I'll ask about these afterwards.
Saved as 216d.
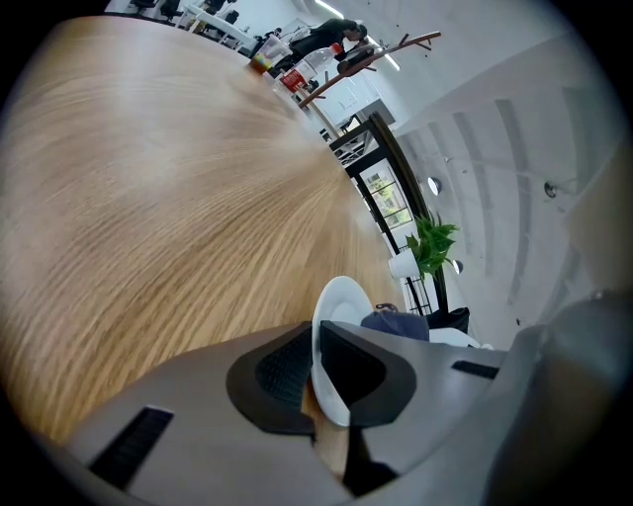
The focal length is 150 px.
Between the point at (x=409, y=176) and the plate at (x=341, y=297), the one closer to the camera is the plate at (x=341, y=297).
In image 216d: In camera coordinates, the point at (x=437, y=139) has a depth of 3.128m.
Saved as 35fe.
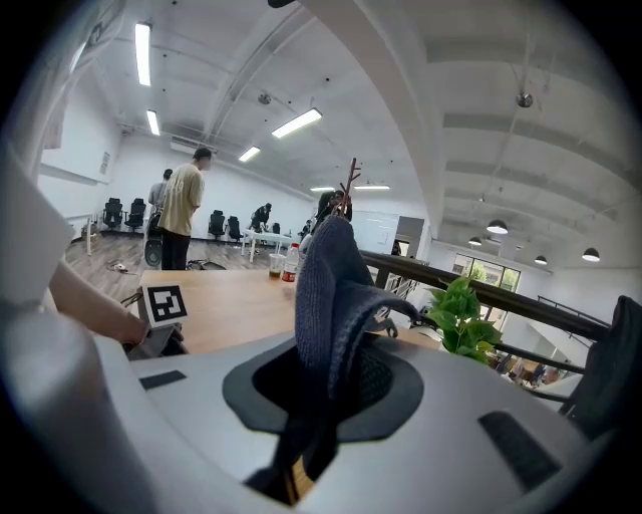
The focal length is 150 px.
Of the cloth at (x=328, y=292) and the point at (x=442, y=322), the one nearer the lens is the cloth at (x=328, y=292).
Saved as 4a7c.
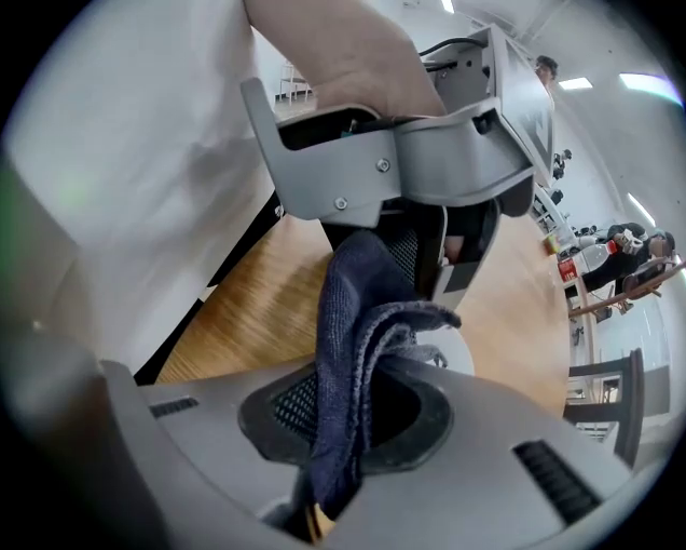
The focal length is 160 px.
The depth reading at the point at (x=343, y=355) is 0.061m.
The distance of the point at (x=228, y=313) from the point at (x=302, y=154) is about 0.126m.
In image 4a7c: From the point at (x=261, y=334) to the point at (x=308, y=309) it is 0.043m.
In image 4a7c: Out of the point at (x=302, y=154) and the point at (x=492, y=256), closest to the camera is the point at (x=302, y=154).
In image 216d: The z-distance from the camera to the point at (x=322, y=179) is 0.282m.
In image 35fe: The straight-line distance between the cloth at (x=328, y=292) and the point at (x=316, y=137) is 4.719m.
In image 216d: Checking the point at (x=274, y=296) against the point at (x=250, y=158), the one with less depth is the point at (x=274, y=296).
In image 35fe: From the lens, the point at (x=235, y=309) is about 0.441m away.
